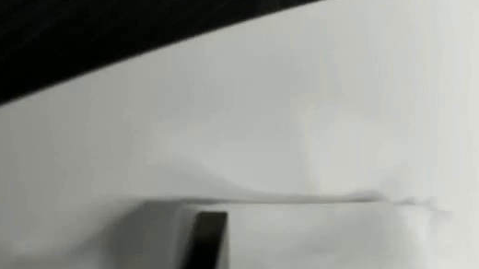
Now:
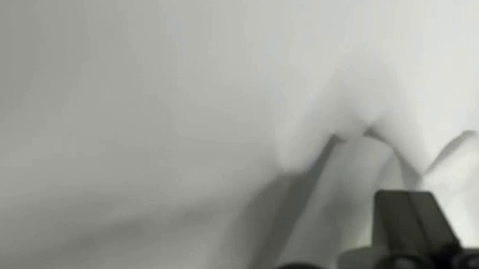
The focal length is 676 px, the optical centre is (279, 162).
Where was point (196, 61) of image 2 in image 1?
[266, 165]
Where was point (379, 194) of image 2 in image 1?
moved
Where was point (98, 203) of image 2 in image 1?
out of view
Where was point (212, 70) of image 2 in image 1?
[281, 171]
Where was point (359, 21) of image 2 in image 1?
[410, 106]
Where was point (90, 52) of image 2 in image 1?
[177, 171]
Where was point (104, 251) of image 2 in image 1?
out of view
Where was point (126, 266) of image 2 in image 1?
out of view
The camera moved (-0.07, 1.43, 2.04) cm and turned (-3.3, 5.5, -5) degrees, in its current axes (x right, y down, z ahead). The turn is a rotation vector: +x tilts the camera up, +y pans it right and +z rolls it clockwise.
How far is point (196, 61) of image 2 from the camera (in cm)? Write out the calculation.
Match in image 1: (266, 165)
Lens distortion: small
With the camera's turn undone = (266, 165) rotated by (3.3, -5.5, 5) degrees = (202, 122)
Shift in y = 122 - 61 = 61 px
Pixels from centre = 122 - 162 = -40 px
Depth = (focal length * move down - pixels from centre * move ahead) / shift = (676 * 1.43 - (-40) * 2.04) / 61 = (966.68 - (-81.6)) / 61 = 1048.28 / 61 = 17.2 cm
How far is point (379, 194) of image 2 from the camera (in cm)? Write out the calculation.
Match in image 1: it moved, so can't triangulate
Estimated depth: about 16.5 cm
